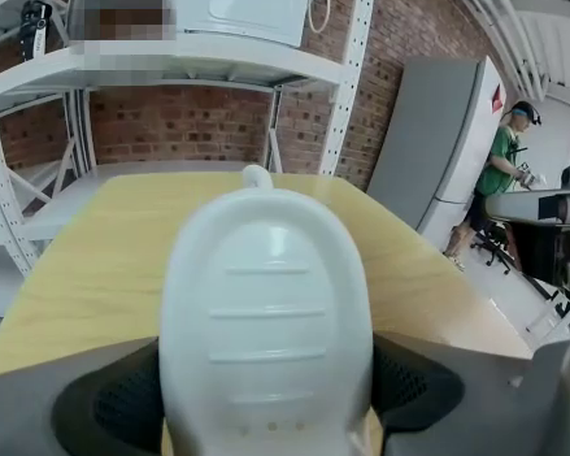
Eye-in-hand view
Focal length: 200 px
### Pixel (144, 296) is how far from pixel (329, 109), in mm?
1288

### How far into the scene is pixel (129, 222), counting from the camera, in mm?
232

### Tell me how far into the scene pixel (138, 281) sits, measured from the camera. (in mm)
163

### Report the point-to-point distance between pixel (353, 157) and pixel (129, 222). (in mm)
1413

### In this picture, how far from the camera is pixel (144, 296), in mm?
151

